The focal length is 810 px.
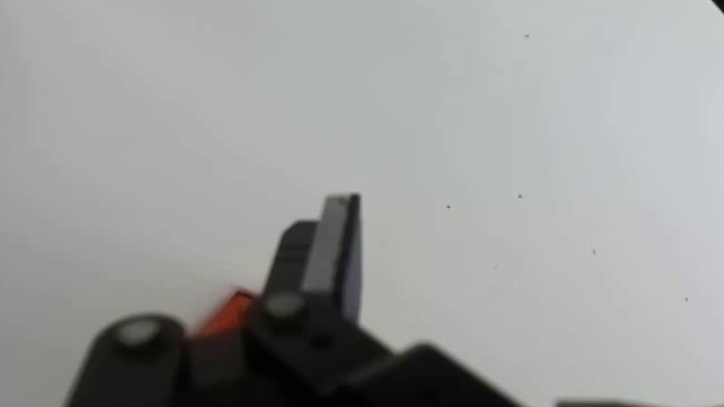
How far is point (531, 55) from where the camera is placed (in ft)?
1.062

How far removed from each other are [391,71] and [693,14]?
124 mm

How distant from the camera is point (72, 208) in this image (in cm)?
37.4

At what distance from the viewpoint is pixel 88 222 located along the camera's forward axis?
1.245 feet

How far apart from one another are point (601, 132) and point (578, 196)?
0.117 ft

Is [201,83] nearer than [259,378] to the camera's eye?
No

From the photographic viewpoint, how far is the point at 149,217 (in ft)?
1.239

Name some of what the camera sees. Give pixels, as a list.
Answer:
- packet (231, 312)

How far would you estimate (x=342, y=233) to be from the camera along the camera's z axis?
14.1 centimetres

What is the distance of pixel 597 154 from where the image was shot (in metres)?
0.355

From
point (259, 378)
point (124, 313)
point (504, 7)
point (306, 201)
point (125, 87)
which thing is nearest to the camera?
point (259, 378)

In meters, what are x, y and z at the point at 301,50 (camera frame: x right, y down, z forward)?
(-0.024, -0.061, 0.323)

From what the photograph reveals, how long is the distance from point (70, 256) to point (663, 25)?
0.284 meters

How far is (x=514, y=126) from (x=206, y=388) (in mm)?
255

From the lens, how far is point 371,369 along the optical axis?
98 mm

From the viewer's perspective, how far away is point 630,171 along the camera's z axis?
1.183 ft

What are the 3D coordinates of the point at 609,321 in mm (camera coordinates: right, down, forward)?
(130, 61, 421)

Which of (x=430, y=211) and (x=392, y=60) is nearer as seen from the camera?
(x=392, y=60)
